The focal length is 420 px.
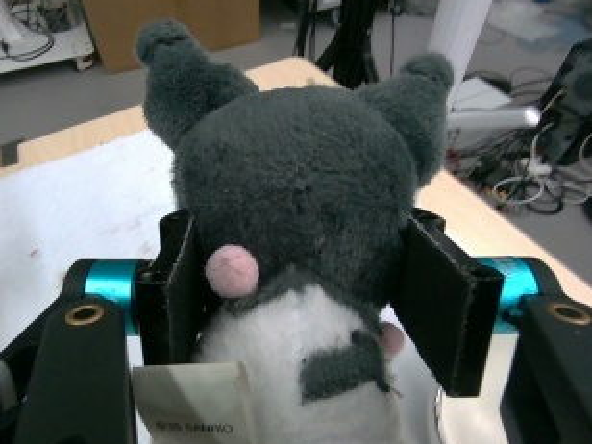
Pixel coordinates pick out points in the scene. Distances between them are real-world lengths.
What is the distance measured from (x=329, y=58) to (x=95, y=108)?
0.91 m

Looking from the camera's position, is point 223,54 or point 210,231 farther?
point 223,54

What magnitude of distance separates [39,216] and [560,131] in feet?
4.97

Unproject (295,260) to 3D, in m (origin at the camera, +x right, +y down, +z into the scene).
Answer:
(0.000, 0.008, 0.086)

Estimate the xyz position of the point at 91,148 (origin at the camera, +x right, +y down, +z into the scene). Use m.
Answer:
(-0.254, -0.091, 0.492)

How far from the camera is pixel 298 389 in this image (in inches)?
2.93

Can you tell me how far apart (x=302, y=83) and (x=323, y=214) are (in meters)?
0.55

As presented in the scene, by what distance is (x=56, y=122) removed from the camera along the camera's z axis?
1480mm

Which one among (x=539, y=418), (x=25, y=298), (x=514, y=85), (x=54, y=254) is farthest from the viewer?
(x=514, y=85)

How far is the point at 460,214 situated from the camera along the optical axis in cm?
44.7

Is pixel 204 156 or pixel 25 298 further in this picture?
pixel 25 298

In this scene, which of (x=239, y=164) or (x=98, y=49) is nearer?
(x=239, y=164)

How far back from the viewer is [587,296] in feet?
1.27

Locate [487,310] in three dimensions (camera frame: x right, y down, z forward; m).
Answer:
(0.033, 0.016, 0.077)

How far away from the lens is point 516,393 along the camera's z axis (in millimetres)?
77

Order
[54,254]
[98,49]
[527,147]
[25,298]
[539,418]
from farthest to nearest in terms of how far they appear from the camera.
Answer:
[98,49] > [527,147] > [54,254] > [25,298] > [539,418]

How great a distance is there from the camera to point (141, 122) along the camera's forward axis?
528mm

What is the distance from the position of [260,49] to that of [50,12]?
0.95 metres

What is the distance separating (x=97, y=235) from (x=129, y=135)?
158mm

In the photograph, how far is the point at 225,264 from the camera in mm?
82

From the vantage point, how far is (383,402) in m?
0.08

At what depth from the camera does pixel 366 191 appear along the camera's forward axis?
0.09 meters

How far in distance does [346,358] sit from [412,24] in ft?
7.85
